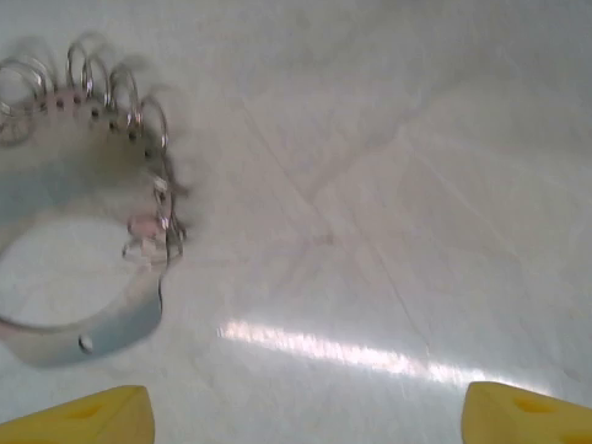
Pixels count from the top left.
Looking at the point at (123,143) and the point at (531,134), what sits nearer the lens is the point at (531,134).
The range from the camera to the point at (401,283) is 17 cm.
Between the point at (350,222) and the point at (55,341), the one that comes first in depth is the point at (350,222).
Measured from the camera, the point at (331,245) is 17 cm away.
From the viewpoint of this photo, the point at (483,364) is 16 cm away.
